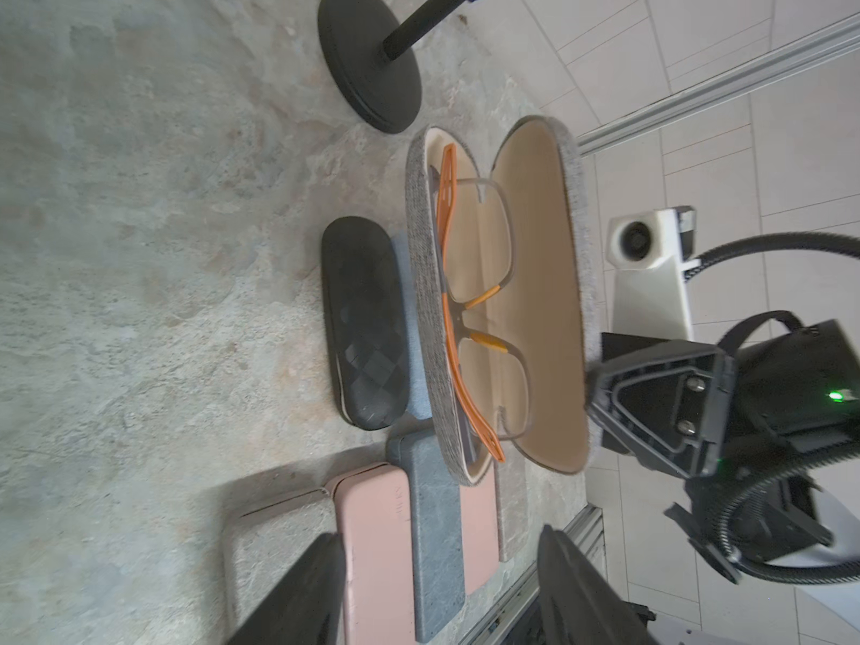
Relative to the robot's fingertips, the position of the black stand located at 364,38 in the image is higher.
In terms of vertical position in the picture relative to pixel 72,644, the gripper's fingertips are further up.
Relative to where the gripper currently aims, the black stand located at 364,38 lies 2.8 in to the left and 6.5 in up.
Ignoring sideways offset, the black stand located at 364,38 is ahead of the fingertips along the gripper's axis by 13.1 in.
